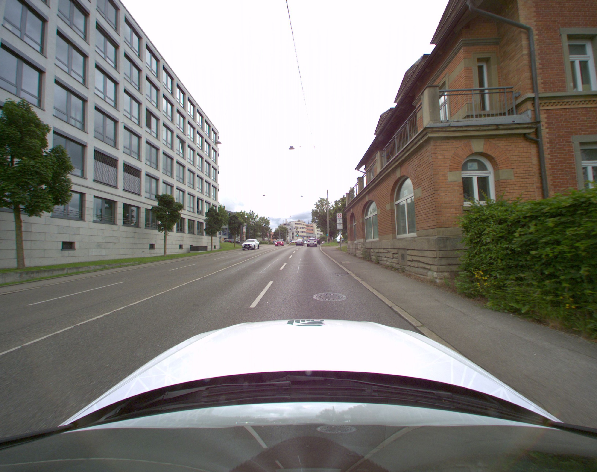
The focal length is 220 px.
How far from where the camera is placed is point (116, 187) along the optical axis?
19.1 metres

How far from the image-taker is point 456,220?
6497 mm

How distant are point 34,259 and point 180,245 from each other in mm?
15736

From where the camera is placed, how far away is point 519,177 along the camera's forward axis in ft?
21.5

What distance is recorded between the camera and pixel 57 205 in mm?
12145

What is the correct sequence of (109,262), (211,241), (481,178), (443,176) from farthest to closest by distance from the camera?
(211,241) > (109,262) > (481,178) > (443,176)

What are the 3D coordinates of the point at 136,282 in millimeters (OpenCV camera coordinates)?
(-6515, 1840, 8747)

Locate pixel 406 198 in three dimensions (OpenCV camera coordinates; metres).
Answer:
(4.06, -1.39, 8.75)

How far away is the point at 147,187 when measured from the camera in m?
27.6

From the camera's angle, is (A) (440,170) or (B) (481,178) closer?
(A) (440,170)

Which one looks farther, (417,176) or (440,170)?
(417,176)

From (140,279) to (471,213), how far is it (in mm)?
11773

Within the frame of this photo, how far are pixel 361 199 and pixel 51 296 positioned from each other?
48.5ft

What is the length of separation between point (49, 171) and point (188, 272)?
8.45 meters

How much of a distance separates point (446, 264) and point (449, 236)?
0.80 meters

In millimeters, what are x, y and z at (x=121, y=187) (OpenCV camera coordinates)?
(-15867, -4040, 19519)

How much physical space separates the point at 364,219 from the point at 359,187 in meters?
2.30

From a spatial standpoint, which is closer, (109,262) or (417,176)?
(417,176)

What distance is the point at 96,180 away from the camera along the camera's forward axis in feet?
56.3

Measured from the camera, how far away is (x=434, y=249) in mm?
6454

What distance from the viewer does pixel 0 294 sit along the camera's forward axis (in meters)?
7.52

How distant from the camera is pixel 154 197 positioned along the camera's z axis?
70.0 feet

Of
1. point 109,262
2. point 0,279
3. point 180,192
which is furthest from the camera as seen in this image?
point 180,192
